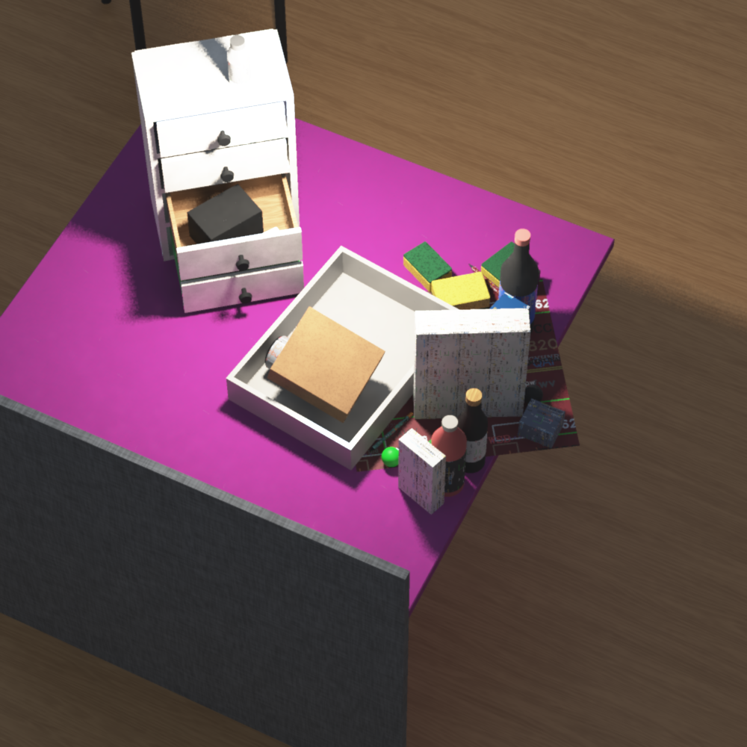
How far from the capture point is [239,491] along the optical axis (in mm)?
4415

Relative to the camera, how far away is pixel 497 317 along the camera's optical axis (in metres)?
4.29

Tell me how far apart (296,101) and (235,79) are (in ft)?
5.28

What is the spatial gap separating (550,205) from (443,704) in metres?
1.44

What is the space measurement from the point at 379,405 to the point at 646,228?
145.9 cm

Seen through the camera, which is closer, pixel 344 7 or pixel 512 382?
pixel 512 382

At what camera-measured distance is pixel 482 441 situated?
435.9 cm

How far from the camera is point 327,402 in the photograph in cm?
440.5

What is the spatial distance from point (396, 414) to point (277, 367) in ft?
0.89

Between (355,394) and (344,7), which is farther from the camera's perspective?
(344,7)

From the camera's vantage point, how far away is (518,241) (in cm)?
438.8

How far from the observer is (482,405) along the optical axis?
4477mm

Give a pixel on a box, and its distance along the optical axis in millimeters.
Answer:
(225, 217), 4539 millimeters

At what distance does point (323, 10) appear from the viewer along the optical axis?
20.249 feet

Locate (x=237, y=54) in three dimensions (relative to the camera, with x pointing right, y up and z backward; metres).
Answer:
(-0.260, 0.611, -4.329)

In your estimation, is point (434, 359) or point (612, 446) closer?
point (434, 359)

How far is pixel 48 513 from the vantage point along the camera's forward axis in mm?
4577

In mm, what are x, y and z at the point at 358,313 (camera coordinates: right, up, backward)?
(-32, 124, -4654)
